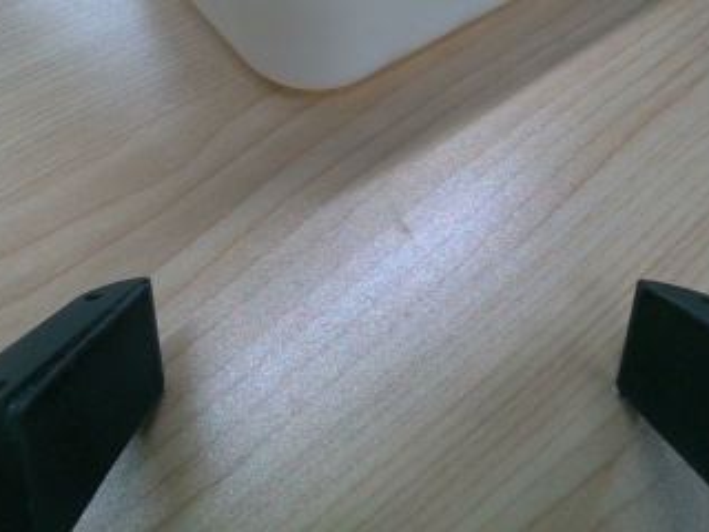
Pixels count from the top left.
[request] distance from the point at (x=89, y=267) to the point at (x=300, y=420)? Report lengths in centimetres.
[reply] About 6.1cm
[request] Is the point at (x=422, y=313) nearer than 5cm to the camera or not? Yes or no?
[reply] No
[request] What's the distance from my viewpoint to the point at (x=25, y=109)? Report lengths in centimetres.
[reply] About 13.1cm
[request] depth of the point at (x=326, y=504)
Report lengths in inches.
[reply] About 3.5in
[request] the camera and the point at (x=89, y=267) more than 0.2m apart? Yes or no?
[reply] No
